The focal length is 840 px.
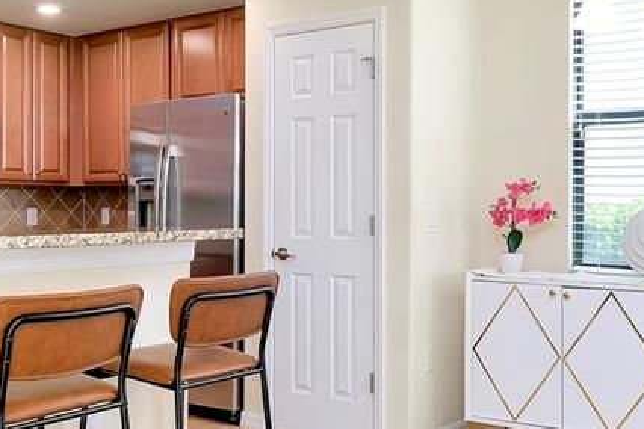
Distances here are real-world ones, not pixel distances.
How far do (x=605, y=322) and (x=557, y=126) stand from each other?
3.60 ft

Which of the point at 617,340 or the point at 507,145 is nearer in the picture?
the point at 617,340

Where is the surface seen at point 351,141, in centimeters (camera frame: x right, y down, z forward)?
(15, -36, 416)

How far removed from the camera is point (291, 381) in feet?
14.5

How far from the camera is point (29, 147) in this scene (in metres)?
5.63

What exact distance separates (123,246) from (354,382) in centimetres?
180

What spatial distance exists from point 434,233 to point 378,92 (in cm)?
74

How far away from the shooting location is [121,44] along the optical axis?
564 cm

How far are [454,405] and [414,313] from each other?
671 mm

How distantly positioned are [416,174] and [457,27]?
33.9 inches

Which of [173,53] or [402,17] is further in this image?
[173,53]

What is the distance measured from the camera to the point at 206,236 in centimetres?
281

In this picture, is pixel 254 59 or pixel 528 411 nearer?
pixel 528 411

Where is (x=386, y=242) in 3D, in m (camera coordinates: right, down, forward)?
(0.31, 0.14, 4.03)

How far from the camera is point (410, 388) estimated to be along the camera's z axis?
3.97 meters

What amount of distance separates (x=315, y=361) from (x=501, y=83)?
5.71ft

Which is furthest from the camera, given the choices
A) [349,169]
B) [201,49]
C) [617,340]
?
[201,49]

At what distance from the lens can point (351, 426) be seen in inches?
164

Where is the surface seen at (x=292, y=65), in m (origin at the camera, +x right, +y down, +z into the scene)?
(-0.15, -0.77, 4.38)

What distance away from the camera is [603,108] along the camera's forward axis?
4.07 m

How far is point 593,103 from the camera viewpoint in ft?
13.5

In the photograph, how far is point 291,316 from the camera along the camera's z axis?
441 centimetres

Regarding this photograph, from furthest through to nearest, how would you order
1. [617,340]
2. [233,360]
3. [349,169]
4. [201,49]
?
1. [201,49]
2. [349,169]
3. [617,340]
4. [233,360]
